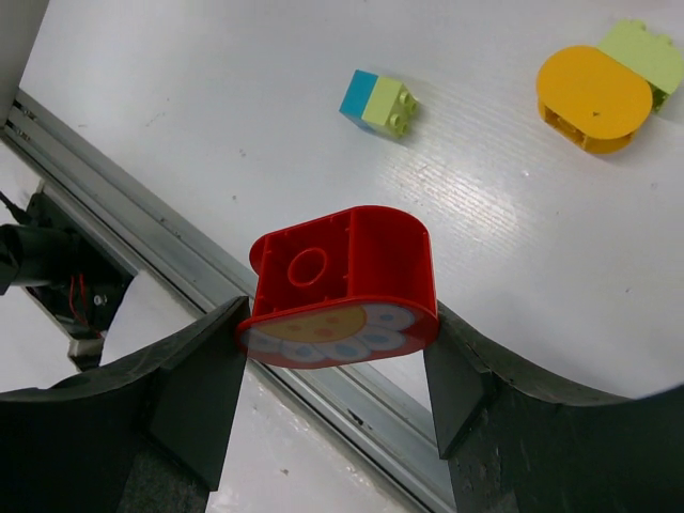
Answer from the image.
Give me the range from the camera to pixel <183, 112>. (in mm) A rough figure will do. 408mm
Out of pixel <487, 66> and pixel <278, 282>, which one is the farther away? pixel <487, 66>
How far is pixel <326, 475> from me, looking through this camera (mm)? A rough figure will do. 314mm
Which is more close to camera, pixel <386, 133> or pixel <607, 102>? pixel <607, 102>
Please tell me the depth of pixel <545, 159> as seen from the camera. (in mm) A rough figure will do. 266mm
